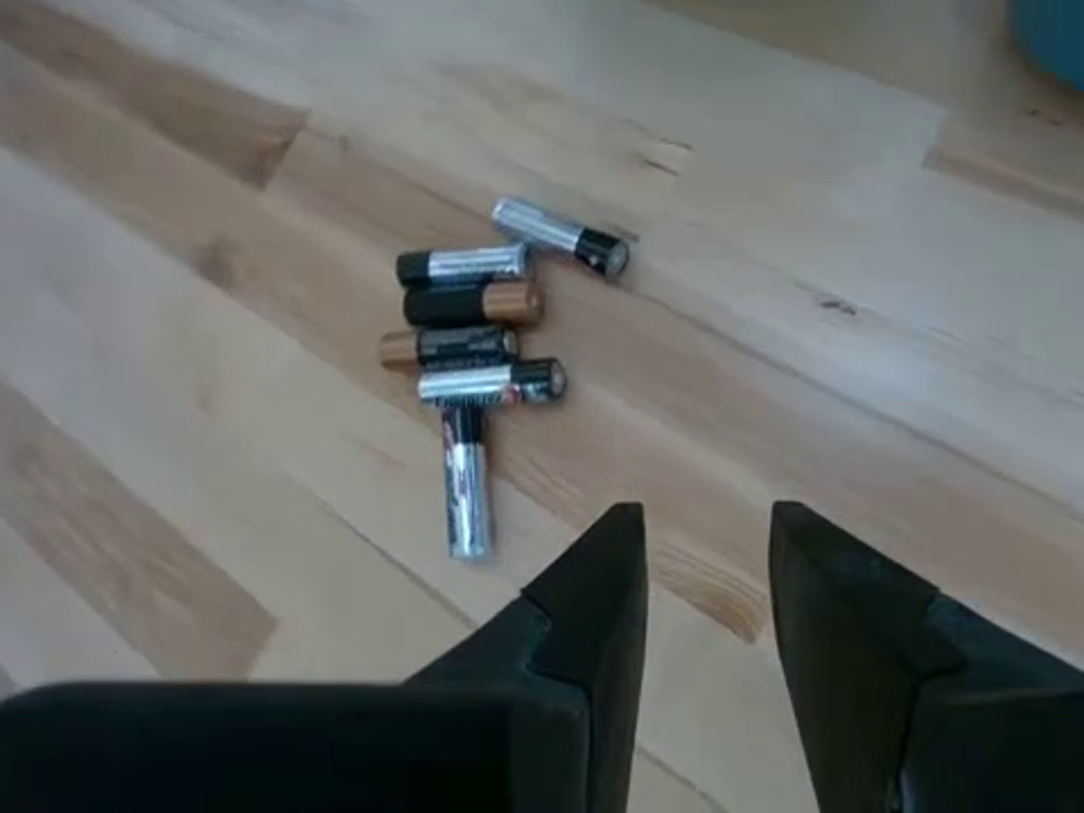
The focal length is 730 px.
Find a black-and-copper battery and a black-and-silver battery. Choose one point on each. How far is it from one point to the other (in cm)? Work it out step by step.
Black-and-copper battery: at (504, 303), depth ≈ 24.7 cm
Black-and-silver battery: at (601, 249), depth ≈ 23.9 cm
Gap across the image ≈ 3.7 cm
Depth gap = 24.7 − 23.9 = 0.8 cm
Total distance = √(gap across the image² + depth gap²) = √(3.7² + 0.8²) = 3.8 cm
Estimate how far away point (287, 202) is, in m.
0.300
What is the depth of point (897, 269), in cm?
22.4
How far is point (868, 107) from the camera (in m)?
0.236
